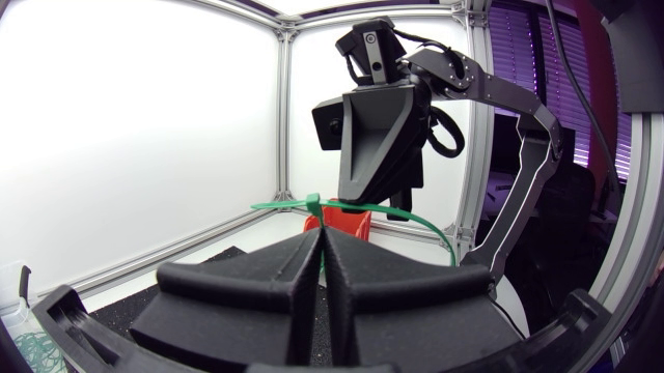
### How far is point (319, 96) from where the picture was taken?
Its depth is about 85.8 cm.

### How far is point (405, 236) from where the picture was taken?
Its depth is about 74.6 cm.

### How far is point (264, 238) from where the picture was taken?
Its depth is about 73.0 cm.

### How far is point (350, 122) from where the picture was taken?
Its depth is about 14.1 cm.

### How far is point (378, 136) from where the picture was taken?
Its depth is about 13.8 cm.

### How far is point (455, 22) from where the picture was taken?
Its depth is about 56.0 cm.

